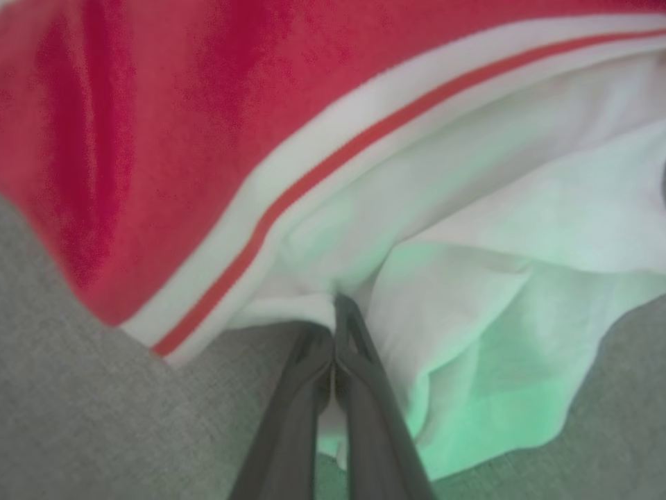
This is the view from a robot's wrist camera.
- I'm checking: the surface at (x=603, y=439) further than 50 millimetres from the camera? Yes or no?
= Yes
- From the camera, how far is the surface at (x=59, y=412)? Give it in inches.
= 3.5
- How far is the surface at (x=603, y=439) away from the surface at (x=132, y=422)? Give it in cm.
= 14.2
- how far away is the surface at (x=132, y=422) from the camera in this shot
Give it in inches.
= 3.6
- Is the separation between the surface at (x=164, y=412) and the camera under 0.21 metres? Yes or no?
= Yes
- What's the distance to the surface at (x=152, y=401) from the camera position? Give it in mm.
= 90
